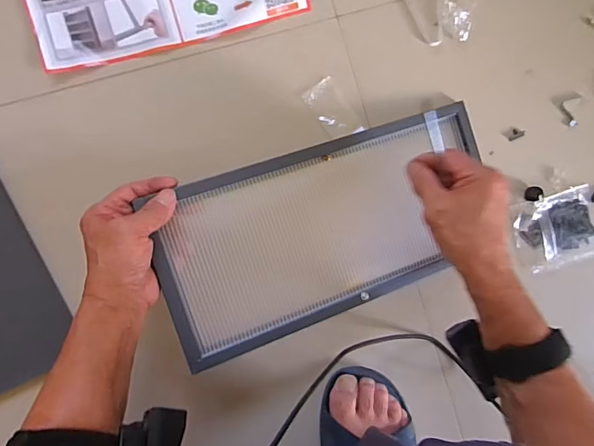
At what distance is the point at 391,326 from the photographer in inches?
21.44

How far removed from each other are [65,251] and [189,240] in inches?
5.79

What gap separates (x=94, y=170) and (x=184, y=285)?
6.51 inches

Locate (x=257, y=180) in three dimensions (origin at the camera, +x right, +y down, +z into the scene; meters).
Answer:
(-0.039, -0.043, 0.483)

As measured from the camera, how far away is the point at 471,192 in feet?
1.28

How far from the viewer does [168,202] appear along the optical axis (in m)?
0.44

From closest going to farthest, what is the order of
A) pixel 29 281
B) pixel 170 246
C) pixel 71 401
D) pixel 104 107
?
pixel 71 401, pixel 170 246, pixel 104 107, pixel 29 281

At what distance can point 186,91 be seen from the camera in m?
0.52

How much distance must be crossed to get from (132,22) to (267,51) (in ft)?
0.46

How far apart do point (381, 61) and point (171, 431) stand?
0.42 metres

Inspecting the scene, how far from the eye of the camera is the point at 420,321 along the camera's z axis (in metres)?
0.54

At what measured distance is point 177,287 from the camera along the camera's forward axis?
0.46 meters

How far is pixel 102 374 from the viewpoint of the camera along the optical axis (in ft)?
1.19

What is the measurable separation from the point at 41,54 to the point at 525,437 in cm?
56.2

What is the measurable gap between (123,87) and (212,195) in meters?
0.16

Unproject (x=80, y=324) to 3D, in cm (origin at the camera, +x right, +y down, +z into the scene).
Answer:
(-16.9, 7.9, 38.5)

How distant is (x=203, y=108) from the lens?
525 mm

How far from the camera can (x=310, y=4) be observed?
1.698 ft

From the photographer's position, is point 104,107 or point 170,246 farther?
point 104,107

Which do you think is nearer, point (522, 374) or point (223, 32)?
point (522, 374)

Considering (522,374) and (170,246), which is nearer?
(522,374)

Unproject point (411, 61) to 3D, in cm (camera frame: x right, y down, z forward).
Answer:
(12.8, -18.0, 52.6)

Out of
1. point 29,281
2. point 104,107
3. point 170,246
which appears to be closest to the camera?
point 170,246
